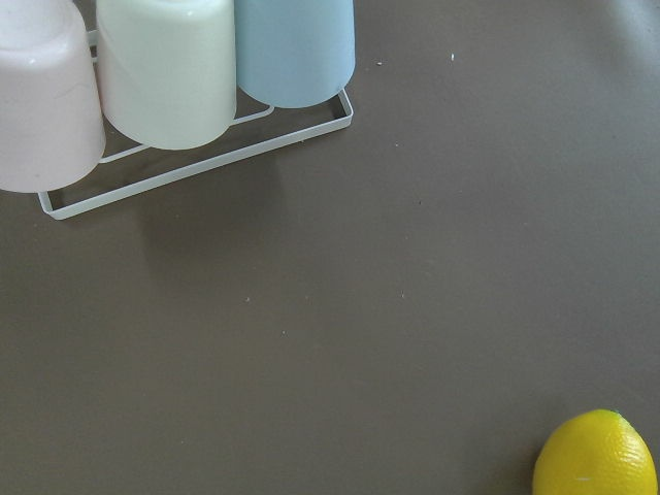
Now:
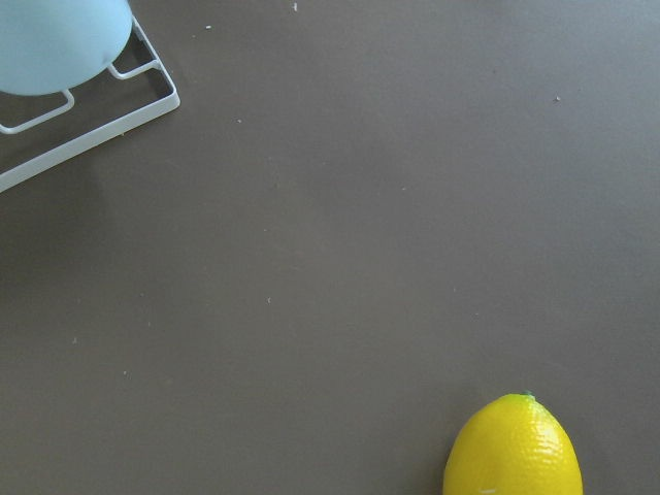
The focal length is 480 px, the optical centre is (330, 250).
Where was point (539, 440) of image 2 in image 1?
[629, 447]
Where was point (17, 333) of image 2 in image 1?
[203, 286]
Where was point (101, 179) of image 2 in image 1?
[282, 175]
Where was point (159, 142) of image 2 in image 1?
[330, 152]
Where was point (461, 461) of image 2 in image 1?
[556, 454]
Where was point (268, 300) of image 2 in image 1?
[402, 296]
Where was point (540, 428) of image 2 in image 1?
[630, 438]
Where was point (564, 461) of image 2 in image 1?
[648, 467]
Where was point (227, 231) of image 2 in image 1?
[376, 233]
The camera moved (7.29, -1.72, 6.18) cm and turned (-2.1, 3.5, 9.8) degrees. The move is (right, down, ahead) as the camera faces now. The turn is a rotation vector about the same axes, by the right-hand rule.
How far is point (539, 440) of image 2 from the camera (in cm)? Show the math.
Same point in image 1: (629, 447)
Lens distortion: small
Without the rotation = (629, 447) rotated by (2.1, -3.5, -9.8) degrees = (612, 372)
Disparity in x = 612 − 539 = 73 px
Pixels from centre = 612 − 330 = 282 px
Depth = (focal length × move right − pixels from centre × move ahead) / disparity = (480 × 7.29 − 282 × 6.18) / 73 = (3499.2 − 1742.76) / 73 = 1756.44 / 73 = 24.1 cm
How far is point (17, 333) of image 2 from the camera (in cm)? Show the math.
Same point in image 1: (203, 286)
Lens distortion: small
Without the rotation = (203, 286) rotated by (2.1, -3.5, -9.8) degrees = (178, 293)
Disparity in x = 178 − 17 = 161 px
Pixels from centre = 178 − 330 = -152 px
Depth = (focal length × move right − pixels from centre × move ahead) / disparity = (480 × 7.29 − (-152) × 6.18) / 161 = (3499.2 − (-939.36)) / 161 = 4438.56 / 161 = 27.6 cm
